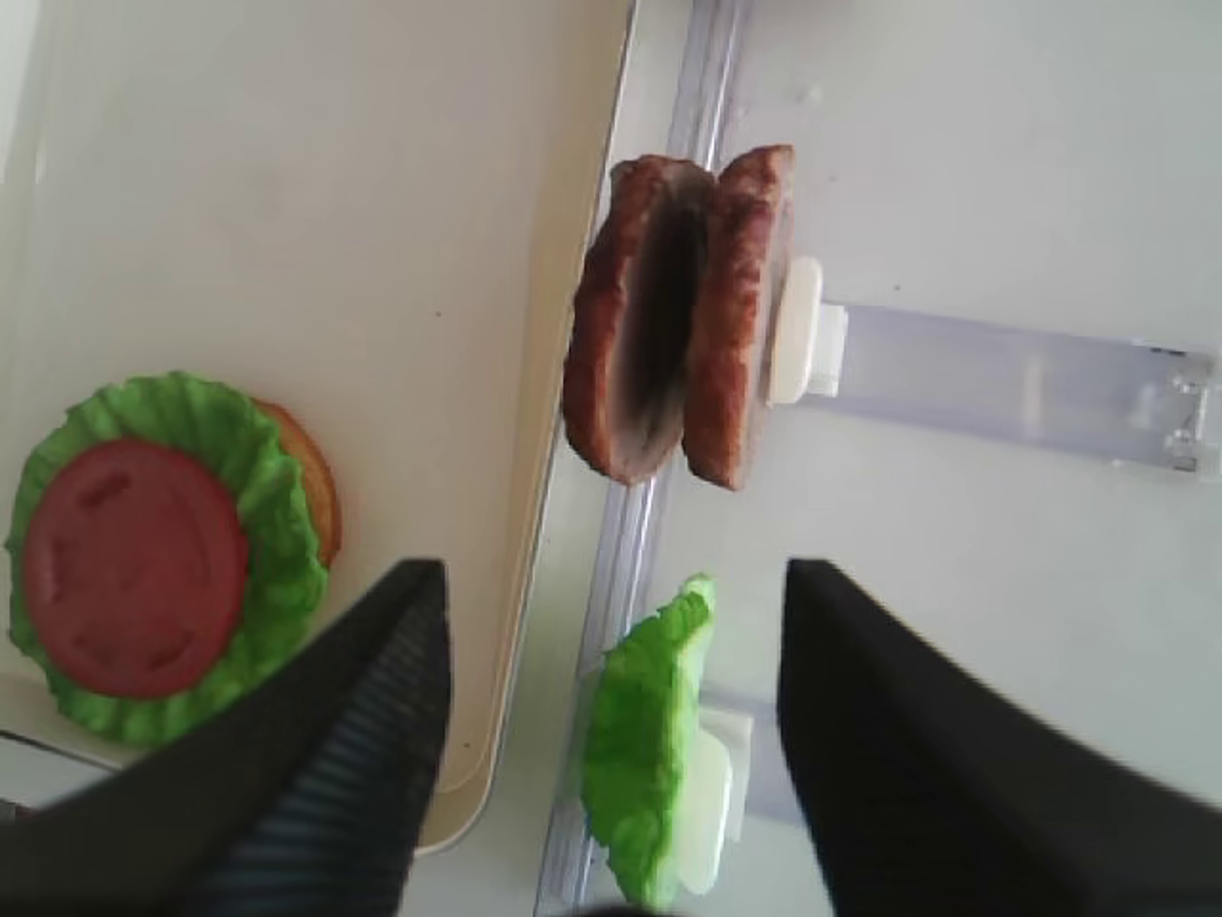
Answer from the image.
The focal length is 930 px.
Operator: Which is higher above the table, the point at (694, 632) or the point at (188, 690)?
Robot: the point at (694, 632)
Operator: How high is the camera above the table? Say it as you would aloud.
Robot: thirty centimetres
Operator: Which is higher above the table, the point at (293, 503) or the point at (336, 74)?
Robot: the point at (293, 503)
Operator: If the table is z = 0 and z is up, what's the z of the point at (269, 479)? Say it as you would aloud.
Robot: two centimetres
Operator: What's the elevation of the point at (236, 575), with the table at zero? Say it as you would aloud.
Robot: three centimetres
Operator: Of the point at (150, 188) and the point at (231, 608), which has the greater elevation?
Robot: the point at (231, 608)
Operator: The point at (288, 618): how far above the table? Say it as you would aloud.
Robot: two centimetres
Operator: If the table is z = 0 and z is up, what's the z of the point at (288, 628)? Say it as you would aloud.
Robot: two centimetres
